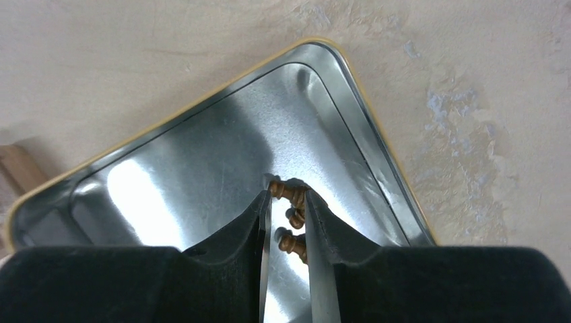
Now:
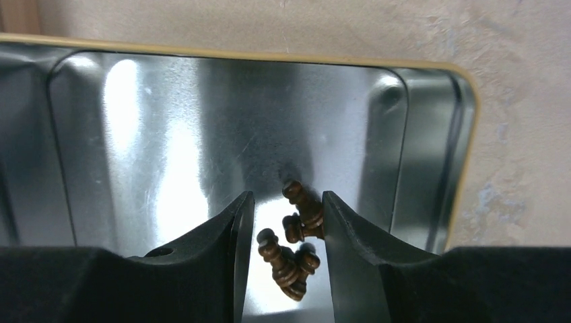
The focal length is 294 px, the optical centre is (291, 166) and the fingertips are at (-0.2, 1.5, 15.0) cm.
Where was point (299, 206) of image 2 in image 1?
[287, 198]
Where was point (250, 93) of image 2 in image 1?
[203, 141]
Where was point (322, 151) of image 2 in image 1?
[279, 148]
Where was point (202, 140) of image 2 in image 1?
[189, 192]
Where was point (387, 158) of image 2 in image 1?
[331, 122]
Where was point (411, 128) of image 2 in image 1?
[331, 90]
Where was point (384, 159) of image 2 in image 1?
[329, 124]
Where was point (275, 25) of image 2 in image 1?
[191, 86]
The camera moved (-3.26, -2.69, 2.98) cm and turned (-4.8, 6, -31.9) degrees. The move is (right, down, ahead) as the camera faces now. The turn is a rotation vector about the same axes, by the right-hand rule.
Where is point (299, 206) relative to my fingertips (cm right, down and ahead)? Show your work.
Match in image 1: (287, 198)
Lens distortion: small
With the camera's turn undone = (287, 198) rotated by (4.8, -6, 31.9) degrees = (248, 159)
Parallax in x = 248 - 299 = -51 px
Pixels from centre = 248 - 291 = -43 px
Depth = (focal length · move right - pixels from centre · move ahead) / parallax = (294 · (-3.26) - (-43) · 2.98) / (-51) = (-958.44 - (-128.14)) / (-51) = -830.3 / (-51) = 16.3 cm
Right of the camera = (x - centre x) · depth / focal length = (299 - 291) · 16.3 / 294 = 0.4 cm
Down from the camera = (y - centre y) · depth / focal length = (206 - 166) · 16.3 / 294 = 2.2 cm
Offset = (right, down, depth) - fingertips = (0.4, 2.2, 16.3) - (-0.2, 1.5, 15.0) = (0.6, 0.7, 1.3) cm
Between the fingers? maybe
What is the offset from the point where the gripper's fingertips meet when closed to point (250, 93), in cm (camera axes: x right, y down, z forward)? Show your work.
Match in image 1: (203, 141)
Lens distortion: small
With the camera's turn undone = (203, 141) rotated by (4.8, -6, 31.9) degrees = (203, 62)
Parallax in x = 203 - 250 = -47 px
Pixels from centre = 203 - 291 = -88 px
Depth = (focal length · move right - pixels from centre · move ahead) / parallax = (294 · (-3.26) - (-88) · 2.98) / (-47) = (-958.44 - (-262.24)) / (-47) = -696.2 / (-47) = 14.8 cm
Right of the camera = (x - centre x) · depth / focal length = (250 - 291) · 14.8 / 294 = -2.1 cm
Down from the camera = (y - centre y) · depth / focal length = (93 - 166) · 14.8 / 294 = -3.7 cm
Offset = (right, down, depth) - fingertips = (-2.1, -3.7, 14.8) - (-0.2, 1.5, 15.0) = (-1.9, -5.2, -0.2) cm
Between the fingers? no
